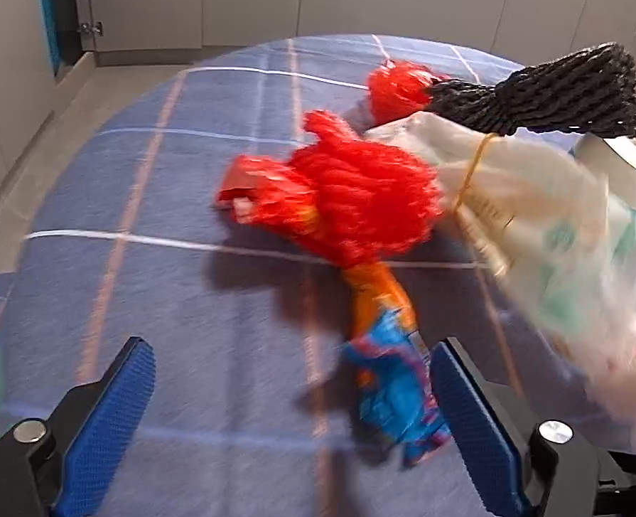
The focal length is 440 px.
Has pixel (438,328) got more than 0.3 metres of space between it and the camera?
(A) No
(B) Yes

A

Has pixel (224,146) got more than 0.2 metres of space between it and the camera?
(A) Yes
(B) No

A

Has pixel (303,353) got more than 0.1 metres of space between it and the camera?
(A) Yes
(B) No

A

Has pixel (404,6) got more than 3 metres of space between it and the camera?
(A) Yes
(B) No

B

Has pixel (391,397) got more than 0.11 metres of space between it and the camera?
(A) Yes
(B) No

A

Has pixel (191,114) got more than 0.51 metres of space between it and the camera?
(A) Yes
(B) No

B

